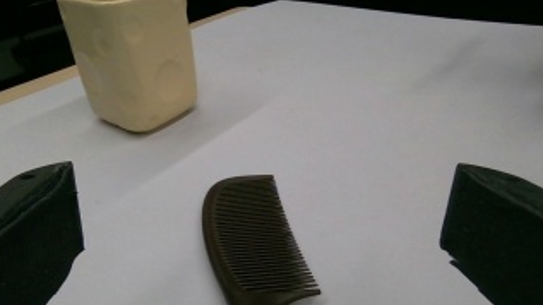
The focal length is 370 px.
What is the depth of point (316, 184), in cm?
25.5
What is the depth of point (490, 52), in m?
0.45
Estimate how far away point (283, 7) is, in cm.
68.4
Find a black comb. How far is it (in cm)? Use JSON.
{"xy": [261, 269], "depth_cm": 19.0}
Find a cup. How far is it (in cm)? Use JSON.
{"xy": [122, 14], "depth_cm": 26.0}
